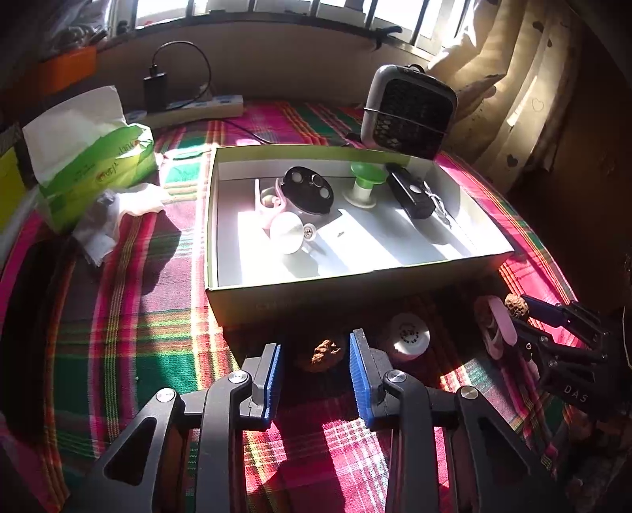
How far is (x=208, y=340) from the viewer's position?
118mm

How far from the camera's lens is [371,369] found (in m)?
0.084

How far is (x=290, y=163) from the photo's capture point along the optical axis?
210mm

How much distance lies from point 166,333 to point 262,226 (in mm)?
99

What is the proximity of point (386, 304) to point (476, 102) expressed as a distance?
0.630 metres

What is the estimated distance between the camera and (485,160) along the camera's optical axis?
0.660 metres

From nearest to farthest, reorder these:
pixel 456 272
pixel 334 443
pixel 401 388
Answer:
pixel 401 388, pixel 334 443, pixel 456 272

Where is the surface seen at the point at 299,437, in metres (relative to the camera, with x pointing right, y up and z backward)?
(-0.008, -0.082, -0.097)

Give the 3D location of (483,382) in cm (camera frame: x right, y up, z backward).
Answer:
(11.7, -8.0, -12.6)

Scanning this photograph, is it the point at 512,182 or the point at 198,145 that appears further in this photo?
the point at 512,182

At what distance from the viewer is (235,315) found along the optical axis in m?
0.115

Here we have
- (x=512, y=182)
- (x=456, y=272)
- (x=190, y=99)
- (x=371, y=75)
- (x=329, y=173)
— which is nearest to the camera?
(x=456, y=272)

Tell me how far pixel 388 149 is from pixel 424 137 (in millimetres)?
54

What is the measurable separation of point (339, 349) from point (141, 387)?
0.107 m

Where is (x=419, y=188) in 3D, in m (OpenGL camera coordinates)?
(0.103, 0.080, -0.217)

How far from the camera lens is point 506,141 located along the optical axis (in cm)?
57.5

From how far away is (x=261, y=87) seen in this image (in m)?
0.427

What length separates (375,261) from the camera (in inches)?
6.84

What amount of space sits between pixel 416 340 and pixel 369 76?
0.626 meters

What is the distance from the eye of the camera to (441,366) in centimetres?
13.2

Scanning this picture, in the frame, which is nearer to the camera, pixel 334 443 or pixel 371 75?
pixel 334 443

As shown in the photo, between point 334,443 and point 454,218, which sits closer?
point 334,443

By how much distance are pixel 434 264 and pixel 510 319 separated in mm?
84
